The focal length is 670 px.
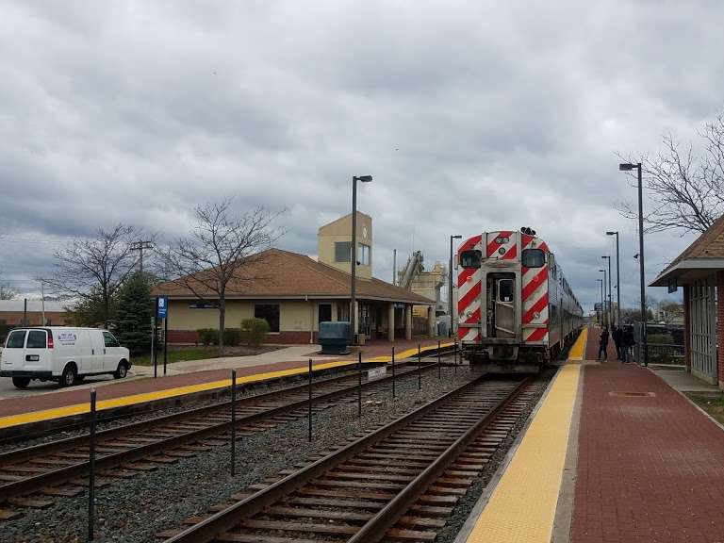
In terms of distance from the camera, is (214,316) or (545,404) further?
(214,316)

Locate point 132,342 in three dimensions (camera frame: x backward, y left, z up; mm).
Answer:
(-32413, 10783, -3360)

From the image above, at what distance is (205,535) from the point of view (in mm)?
5581

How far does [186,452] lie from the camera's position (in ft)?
31.1

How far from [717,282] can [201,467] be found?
12.2 meters

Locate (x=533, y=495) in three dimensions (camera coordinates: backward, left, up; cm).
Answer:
(-639, -165, -217)

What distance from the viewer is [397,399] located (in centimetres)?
1487

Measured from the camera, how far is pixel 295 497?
22.7 ft

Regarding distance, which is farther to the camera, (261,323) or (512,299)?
(261,323)

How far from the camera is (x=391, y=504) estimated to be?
6062 mm

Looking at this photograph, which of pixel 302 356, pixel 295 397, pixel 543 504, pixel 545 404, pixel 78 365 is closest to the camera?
pixel 543 504

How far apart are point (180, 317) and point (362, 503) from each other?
1451 inches

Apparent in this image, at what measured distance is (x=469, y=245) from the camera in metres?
17.9

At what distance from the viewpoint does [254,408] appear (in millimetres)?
13634

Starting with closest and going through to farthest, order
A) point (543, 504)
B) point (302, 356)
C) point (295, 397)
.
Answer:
point (543, 504)
point (295, 397)
point (302, 356)

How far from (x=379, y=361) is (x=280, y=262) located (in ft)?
64.4

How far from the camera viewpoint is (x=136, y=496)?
7.31 metres

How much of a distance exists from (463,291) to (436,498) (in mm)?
11304

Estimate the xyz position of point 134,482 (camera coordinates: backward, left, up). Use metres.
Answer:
(-7.94, 2.62, -2.43)

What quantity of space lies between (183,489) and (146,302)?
27.1 m

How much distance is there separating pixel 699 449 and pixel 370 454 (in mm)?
4382

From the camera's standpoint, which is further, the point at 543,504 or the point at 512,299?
the point at 512,299

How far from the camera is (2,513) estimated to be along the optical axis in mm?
6774
